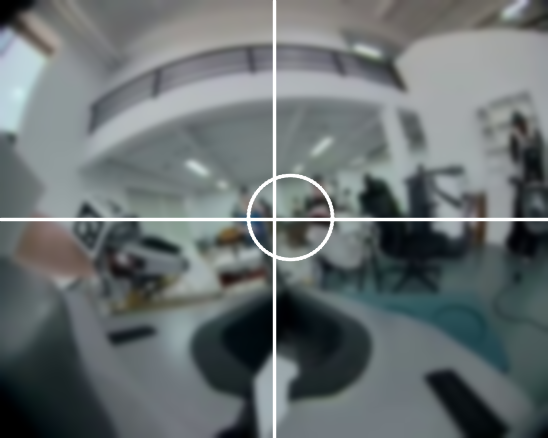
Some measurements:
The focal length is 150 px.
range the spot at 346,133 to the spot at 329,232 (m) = 3.44
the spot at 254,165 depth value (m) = 4.49
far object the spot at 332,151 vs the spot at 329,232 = spot at 332,151
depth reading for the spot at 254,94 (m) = 1.49
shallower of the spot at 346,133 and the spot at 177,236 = spot at 346,133
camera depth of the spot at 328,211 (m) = 2.15
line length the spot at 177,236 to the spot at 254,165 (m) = 3.70
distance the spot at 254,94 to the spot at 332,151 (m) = 3.73
